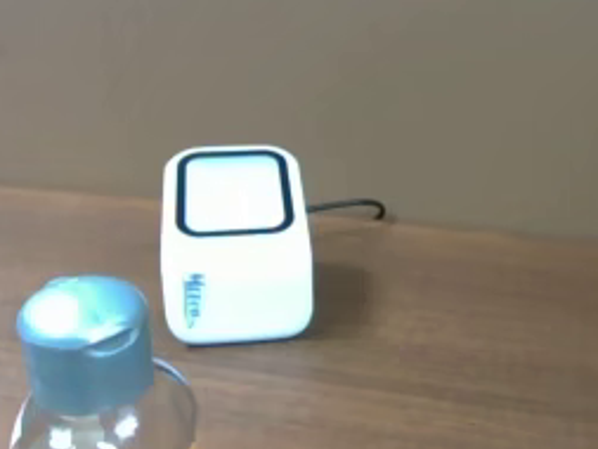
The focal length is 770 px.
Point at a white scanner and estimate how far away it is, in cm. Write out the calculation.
Pixel: (239, 268)
Opposite edges: (161, 245), (310, 245)
Span in pixels = 310 - 161 = 149 px
Physical span: about 8.8 cm
Depth = focal length * physical span / span in pixels = 770 * 8.8 / 149 = 45.5 cm
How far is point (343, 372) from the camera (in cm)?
45.0
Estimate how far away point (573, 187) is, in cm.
61.1
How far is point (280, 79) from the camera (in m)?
0.61
